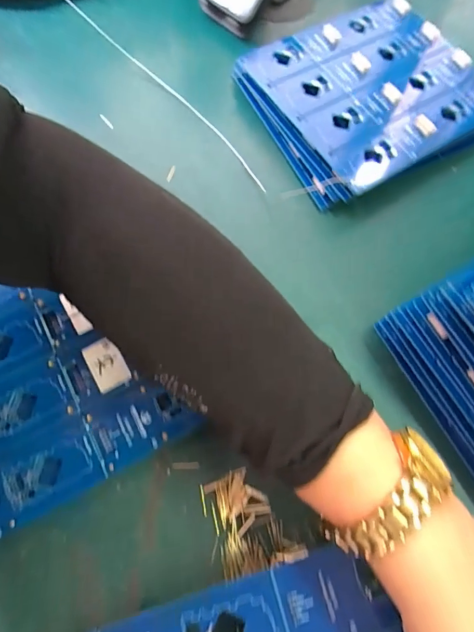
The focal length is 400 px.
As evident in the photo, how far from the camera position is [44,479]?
23.7cm

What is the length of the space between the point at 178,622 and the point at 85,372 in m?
0.14

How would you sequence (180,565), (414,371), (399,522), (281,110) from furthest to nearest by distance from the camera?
(281,110) > (414,371) > (180,565) > (399,522)

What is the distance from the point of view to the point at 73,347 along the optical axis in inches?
10.09

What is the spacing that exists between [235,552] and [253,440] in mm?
114

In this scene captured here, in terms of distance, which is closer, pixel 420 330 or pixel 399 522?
pixel 399 522

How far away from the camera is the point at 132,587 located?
0.760 ft

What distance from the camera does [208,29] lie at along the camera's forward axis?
0.39 m

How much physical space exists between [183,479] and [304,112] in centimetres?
28.4

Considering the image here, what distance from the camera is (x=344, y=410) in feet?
0.50

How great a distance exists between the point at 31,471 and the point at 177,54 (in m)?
0.44

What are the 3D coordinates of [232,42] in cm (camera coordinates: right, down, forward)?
(-0.4, -27.9, 39.1)

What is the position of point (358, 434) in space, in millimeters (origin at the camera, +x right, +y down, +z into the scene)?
(47, 45, 152)

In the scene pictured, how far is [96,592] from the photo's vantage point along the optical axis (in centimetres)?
23.0

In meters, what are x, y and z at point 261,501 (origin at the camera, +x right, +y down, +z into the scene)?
(0.015, 0.113, 0.247)

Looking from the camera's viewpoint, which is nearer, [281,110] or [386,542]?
[386,542]

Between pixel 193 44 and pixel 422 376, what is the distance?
1.328 ft

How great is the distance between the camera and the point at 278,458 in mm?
154

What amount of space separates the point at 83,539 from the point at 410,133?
0.36 m

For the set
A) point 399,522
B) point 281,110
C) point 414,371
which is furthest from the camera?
point 281,110

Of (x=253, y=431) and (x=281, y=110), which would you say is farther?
(x=281, y=110)

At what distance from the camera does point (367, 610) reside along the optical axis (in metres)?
0.20

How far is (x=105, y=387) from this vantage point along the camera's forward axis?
0.25 meters
